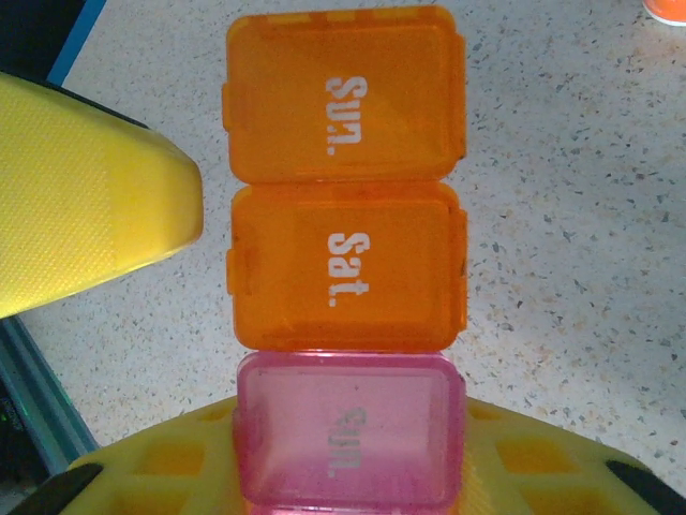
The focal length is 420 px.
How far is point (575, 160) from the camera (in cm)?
19.7
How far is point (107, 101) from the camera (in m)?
0.421
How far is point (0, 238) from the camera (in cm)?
7.5
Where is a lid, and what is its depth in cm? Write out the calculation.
Pixel: (337, 96)
Edge pixels: (222, 97), (465, 91)
Span in pixels = sqrt((465 - 222)^2 + (97 - 91)^2) = 243 px
True span ≈ 4.0 cm
Distance from the camera = focal length * true span / span in pixels = 420 * 4.0 / 243 = 6.9 cm
